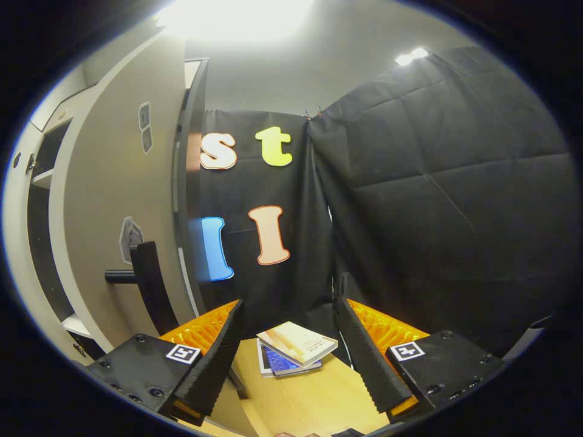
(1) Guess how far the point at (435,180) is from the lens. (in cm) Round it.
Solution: 47 cm.
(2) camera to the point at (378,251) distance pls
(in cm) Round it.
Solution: 70 cm.
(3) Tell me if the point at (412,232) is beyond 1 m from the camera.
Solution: Nope.
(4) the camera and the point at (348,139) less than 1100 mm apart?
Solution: Yep.
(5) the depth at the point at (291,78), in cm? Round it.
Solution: 103 cm.
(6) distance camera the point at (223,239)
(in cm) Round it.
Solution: 75 cm.
